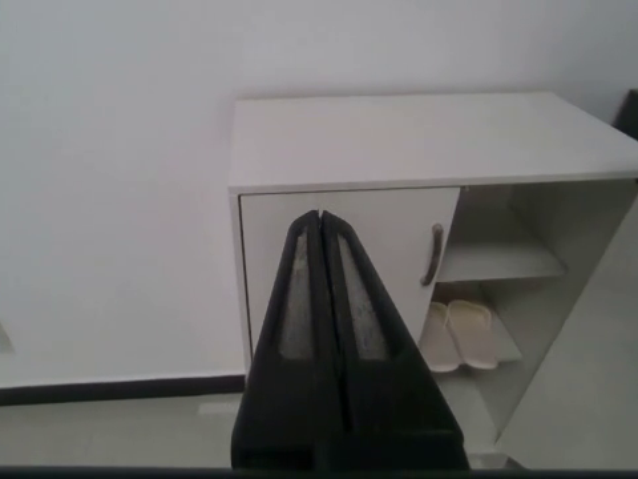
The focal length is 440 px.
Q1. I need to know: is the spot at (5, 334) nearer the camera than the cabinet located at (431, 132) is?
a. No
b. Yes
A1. a.

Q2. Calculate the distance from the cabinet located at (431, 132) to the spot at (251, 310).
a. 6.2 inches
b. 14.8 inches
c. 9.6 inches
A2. b.

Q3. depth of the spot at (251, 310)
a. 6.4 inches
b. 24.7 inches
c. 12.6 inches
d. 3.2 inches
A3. b.

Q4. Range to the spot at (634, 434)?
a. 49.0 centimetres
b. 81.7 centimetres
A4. b.

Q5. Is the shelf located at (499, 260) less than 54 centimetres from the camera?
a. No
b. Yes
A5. a.

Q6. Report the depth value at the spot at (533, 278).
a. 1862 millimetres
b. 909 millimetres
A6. b.

